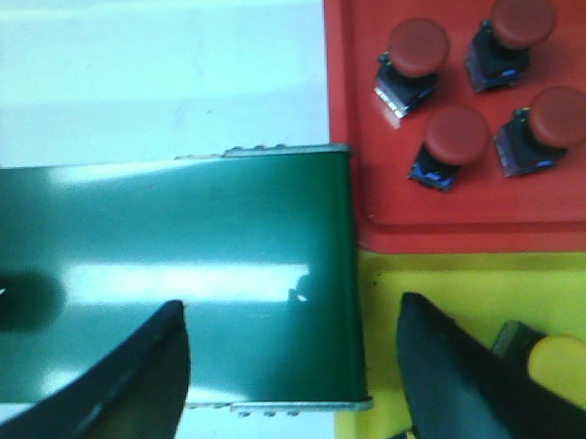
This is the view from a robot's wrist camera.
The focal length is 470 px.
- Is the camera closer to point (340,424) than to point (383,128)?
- Yep.
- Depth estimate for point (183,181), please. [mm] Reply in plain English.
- The camera sees point (183,181) at a depth of 297mm.
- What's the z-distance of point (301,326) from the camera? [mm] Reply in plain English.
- The estimated depth of point (301,326) from the camera is 280mm.
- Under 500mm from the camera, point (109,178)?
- Yep.
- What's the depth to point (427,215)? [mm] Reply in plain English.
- From where the picture was taken, point (427,215) is about 348mm away.
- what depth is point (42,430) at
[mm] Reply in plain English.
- The z-distance from the camera to point (42,430) is 65mm.
